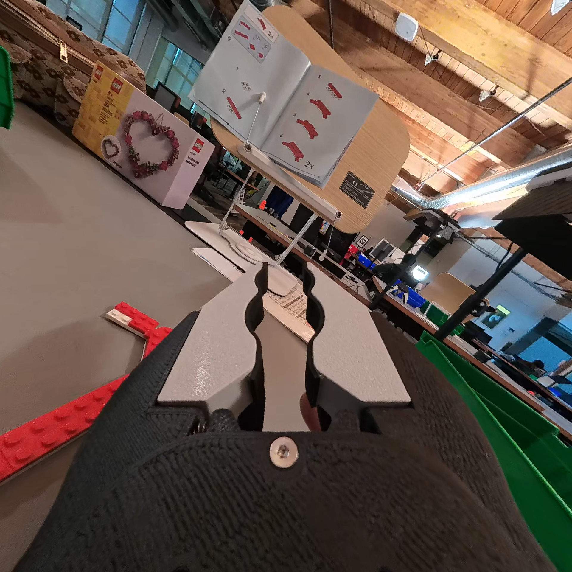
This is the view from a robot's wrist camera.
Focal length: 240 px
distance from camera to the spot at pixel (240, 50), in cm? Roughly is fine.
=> Approximately 36cm
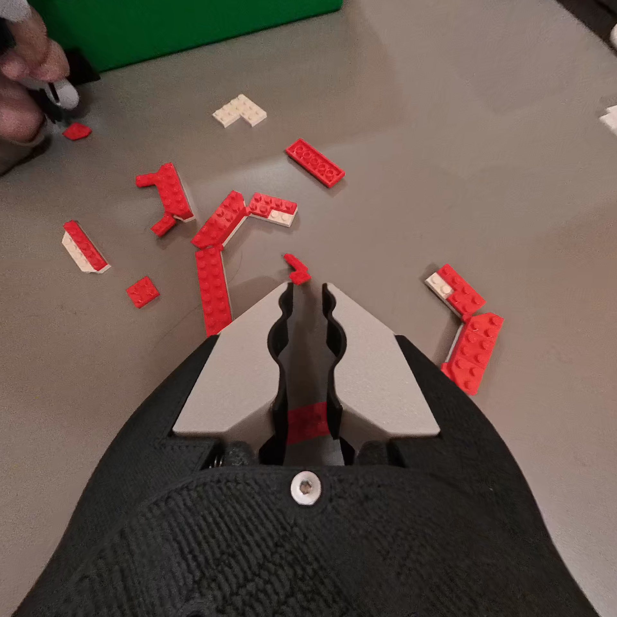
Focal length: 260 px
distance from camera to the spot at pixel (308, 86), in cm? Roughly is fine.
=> Approximately 22cm
